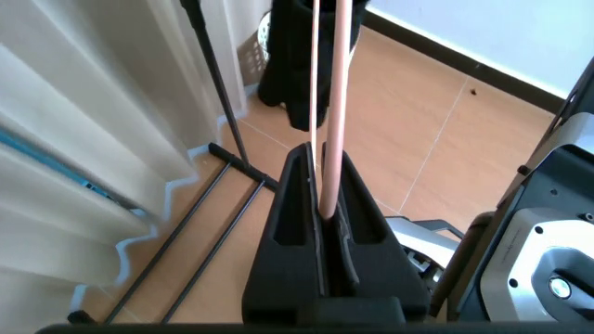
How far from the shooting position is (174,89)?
2.951ft

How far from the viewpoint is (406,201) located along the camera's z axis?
47.87 inches

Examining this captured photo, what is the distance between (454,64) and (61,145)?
162.6 centimetres

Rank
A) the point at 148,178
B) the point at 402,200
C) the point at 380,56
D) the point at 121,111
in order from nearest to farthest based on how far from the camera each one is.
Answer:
the point at 121,111 < the point at 148,178 < the point at 402,200 < the point at 380,56

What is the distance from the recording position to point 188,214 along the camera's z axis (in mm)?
1193

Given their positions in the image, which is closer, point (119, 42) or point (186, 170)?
point (119, 42)

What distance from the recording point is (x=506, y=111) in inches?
54.77

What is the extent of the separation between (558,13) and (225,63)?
1.247 meters

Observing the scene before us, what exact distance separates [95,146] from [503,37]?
5.216 feet

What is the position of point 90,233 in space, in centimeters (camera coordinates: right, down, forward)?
(-62.5, 20.1, 91.7)

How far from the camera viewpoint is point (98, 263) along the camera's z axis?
3.265ft

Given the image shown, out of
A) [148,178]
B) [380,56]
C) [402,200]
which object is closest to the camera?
[148,178]

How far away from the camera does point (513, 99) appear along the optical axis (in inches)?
55.96

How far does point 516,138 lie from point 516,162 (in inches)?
4.99

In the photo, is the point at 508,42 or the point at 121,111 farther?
the point at 508,42

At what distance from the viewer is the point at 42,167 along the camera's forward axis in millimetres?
669

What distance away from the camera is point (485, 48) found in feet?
4.515

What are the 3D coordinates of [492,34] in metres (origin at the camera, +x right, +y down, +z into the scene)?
(0.869, -0.586, 1.314)

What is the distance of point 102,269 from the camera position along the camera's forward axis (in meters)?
1.017

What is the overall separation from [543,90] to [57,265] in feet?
6.342

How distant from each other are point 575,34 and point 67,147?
1.710 m

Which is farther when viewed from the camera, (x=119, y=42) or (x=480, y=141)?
(x=480, y=141)

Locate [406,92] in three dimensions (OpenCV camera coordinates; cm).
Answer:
(53.6, -36.4, 144.9)
